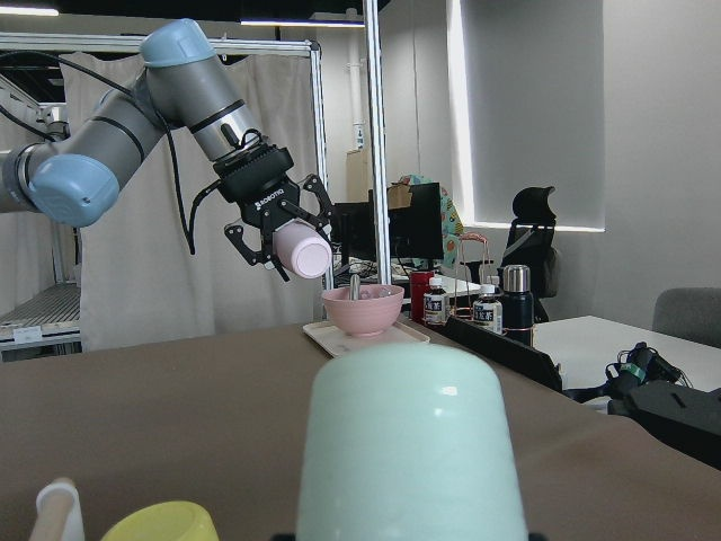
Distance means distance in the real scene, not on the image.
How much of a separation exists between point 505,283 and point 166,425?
76.3cm

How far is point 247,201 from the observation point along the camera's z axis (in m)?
0.654

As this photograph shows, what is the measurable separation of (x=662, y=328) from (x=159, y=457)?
139.1 centimetres

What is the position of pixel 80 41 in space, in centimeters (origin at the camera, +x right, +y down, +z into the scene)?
(-88.9, -72.0, 164.1)

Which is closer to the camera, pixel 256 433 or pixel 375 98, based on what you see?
pixel 256 433

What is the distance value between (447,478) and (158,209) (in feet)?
6.163

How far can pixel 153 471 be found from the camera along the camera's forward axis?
25.37 inches

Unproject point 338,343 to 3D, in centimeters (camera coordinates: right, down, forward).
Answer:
(-5.2, 16.4, 115.0)

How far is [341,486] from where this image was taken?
12.3 centimetres

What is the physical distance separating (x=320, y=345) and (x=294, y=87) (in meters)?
1.164

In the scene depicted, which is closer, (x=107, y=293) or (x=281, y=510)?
(x=281, y=510)

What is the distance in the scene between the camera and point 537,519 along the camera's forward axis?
50.7 centimetres

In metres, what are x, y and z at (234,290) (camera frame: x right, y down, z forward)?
(-0.471, 0.079, 1.932)

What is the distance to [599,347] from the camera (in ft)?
4.418

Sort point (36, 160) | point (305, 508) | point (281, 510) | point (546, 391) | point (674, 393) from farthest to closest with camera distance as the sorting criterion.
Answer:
point (546, 391), point (674, 393), point (36, 160), point (281, 510), point (305, 508)

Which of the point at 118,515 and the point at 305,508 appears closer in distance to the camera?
the point at 305,508

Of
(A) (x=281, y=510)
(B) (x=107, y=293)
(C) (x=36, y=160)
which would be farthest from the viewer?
(B) (x=107, y=293)

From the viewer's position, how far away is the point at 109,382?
0.992 metres

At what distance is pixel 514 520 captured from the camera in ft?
0.384

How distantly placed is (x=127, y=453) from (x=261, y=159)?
16.94 inches

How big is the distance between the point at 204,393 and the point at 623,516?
0.659 metres

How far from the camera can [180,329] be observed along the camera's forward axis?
184.8cm

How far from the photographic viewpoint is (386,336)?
1181 millimetres
